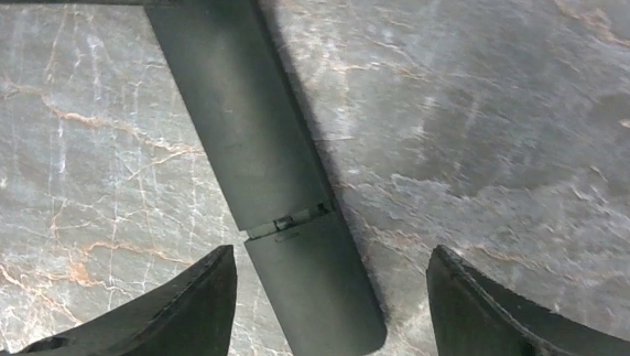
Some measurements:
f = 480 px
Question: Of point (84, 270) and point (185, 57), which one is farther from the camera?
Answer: I think point (84, 270).

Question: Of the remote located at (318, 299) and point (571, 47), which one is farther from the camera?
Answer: I think the remote located at (318, 299).

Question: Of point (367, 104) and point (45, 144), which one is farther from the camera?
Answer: I think point (45, 144).

